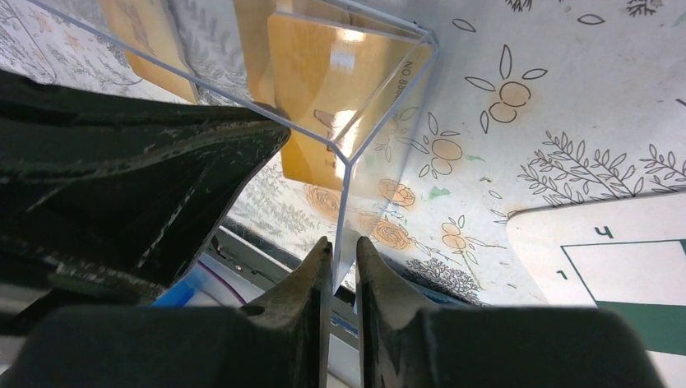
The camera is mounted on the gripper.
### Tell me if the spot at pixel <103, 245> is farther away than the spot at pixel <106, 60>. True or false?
false

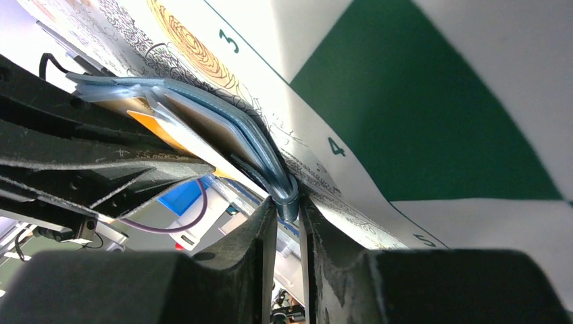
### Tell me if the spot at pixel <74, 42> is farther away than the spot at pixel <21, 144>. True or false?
true

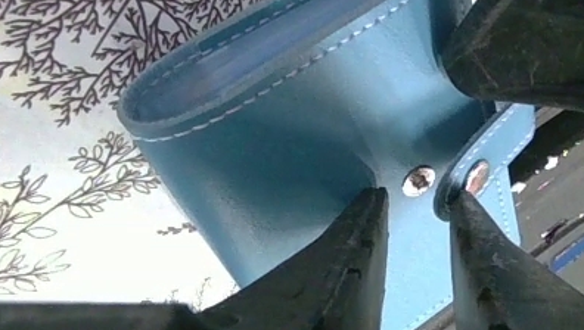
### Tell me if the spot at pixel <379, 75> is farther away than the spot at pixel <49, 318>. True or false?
true

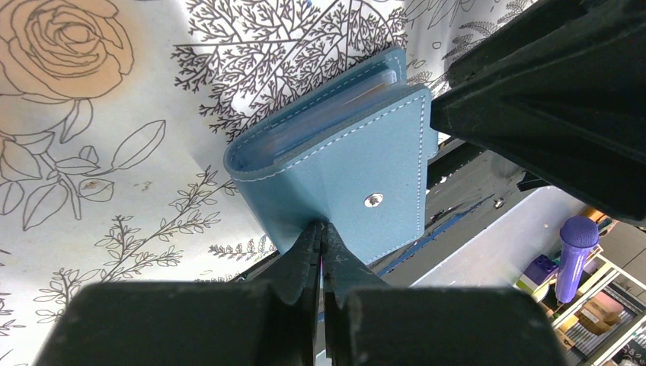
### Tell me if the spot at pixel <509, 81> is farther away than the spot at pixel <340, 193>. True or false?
false

